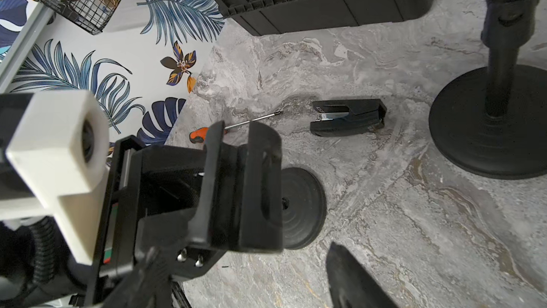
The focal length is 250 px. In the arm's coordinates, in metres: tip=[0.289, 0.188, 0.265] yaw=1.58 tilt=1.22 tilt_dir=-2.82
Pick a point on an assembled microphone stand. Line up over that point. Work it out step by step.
Assembled microphone stand: pixel (506, 121)
Where the gripper would land: (415, 299)
Gap right in the picture: about 0.131 m
Gap up in the picture: about 0.128 m
Picture right, in the arm's axes = (cos(yaw), sin(yaw)) = (cos(1.58), sin(1.58)) = (-0.009, 1.000)
Picture up, in the arm's axes = (-sin(yaw), cos(yaw)) = (-1.000, -0.009)
Move = gap right * picture right + gap up * picture up = 0.131 * (-0.009, 1.000) + 0.128 * (-1.000, -0.009) = (-0.129, 0.130) m
Target = tip + move = (0.289, 0.188) + (-0.129, 0.130) = (0.160, 0.318) m
Distance to move = sqrt((-0.129)^2 + 0.130^2) = 0.183 m
Lined up before moving (within 0.02 m)? 0.183 >= 0.02, so no
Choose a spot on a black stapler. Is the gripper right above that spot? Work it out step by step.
Black stapler: pixel (349, 118)
Where the gripper would land: (415, 299)
Gap right in the picture: about -0.008 m
Gap up in the picture: about 0.194 m
Picture right, in the arm's axes = (cos(yaw), sin(yaw)) = (cos(1.58), sin(1.58)) = (-0.009, 1.000)
Picture up, in the arm's axes = (-sin(yaw), cos(yaw)) = (-1.000, -0.009)
Move = gap right * picture right + gap up * picture up = -0.008 * (-0.009, 1.000) + 0.194 * (-1.000, -0.009) = (-0.194, -0.010) m
Target = tip + move = (0.289, 0.188) + (-0.194, -0.010) = (0.095, 0.178) m
Distance to move = sqrt((-0.194)^2 + (-0.010)^2) = 0.194 m
Lined up (within 0.02 m)? 0.194 >= 0.02, so no
